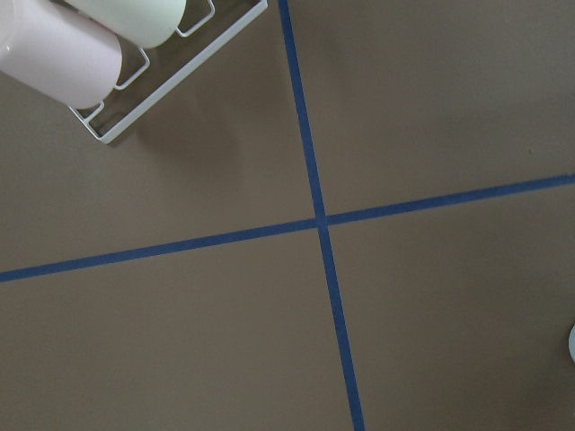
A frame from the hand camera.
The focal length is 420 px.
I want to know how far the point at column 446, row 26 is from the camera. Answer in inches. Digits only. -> 16.4
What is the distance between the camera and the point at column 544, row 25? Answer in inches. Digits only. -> 16.0
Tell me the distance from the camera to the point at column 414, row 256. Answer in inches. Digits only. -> 15.4
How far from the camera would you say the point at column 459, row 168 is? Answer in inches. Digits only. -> 15.6
